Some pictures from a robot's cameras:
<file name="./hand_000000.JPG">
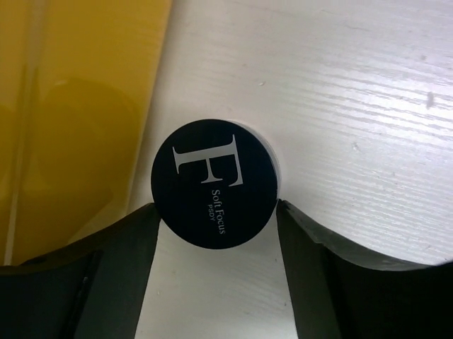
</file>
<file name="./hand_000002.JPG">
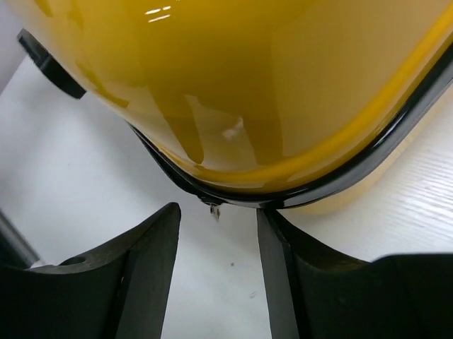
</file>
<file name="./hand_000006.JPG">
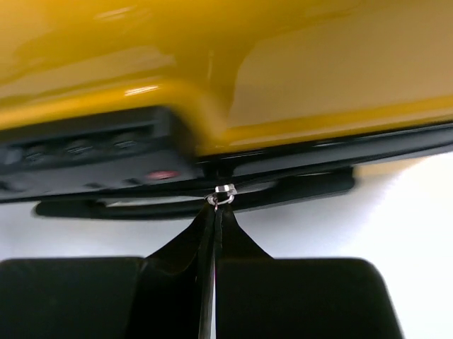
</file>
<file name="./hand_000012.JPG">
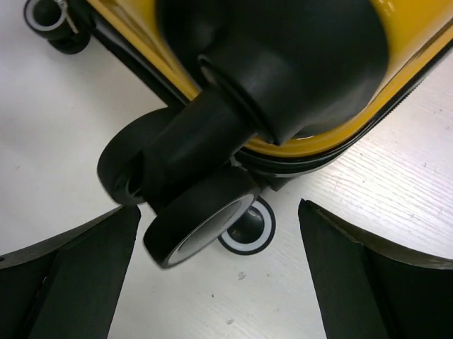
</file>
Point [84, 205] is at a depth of 32 centimeters.
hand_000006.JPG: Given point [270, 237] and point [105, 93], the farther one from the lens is point [270, 237].
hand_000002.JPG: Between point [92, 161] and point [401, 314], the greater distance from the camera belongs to point [92, 161].
